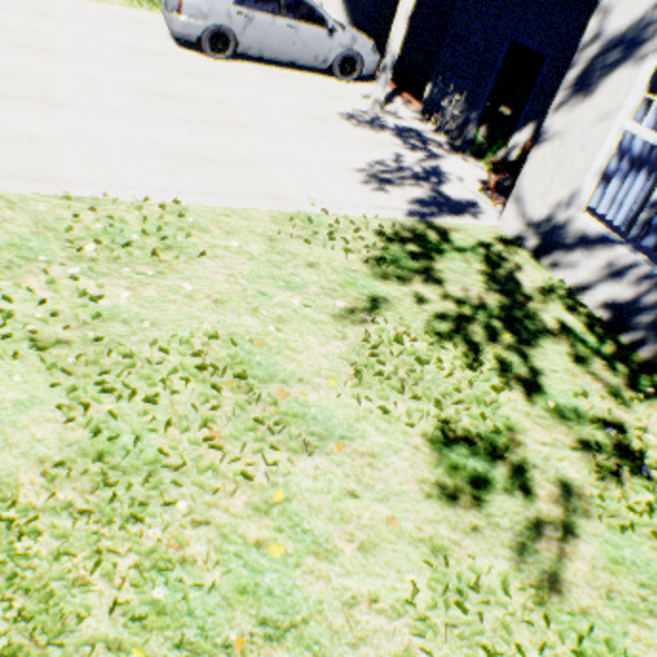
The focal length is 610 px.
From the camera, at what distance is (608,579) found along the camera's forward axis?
4387 millimetres

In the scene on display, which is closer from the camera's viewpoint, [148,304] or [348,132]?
[148,304]

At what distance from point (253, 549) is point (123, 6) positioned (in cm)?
1469

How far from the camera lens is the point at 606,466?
209 inches

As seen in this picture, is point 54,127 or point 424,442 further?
point 54,127

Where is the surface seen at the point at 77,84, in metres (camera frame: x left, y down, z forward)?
(3.94, -3.84, 9.30)

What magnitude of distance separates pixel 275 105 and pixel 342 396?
7.60 m

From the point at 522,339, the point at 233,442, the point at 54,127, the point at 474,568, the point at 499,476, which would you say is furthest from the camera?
the point at 54,127

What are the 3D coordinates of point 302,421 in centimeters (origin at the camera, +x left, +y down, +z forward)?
(20, 70, 482)

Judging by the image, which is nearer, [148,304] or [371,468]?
[371,468]

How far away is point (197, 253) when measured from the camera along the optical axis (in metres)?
6.35

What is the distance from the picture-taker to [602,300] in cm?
755

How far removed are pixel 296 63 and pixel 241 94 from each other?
2784 mm

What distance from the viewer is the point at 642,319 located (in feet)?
23.2

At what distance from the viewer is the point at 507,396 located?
5.78m

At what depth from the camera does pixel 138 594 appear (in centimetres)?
344

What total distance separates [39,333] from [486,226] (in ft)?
21.1

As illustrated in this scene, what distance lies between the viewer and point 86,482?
3.89 metres

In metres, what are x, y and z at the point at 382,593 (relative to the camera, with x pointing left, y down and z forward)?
(-0.33, 1.59, 3.84)

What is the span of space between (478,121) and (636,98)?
465cm

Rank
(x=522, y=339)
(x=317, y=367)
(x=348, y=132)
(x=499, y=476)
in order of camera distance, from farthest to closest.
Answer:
(x=348, y=132)
(x=522, y=339)
(x=317, y=367)
(x=499, y=476)

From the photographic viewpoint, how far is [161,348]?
498 cm

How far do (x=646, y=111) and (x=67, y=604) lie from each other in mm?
7738
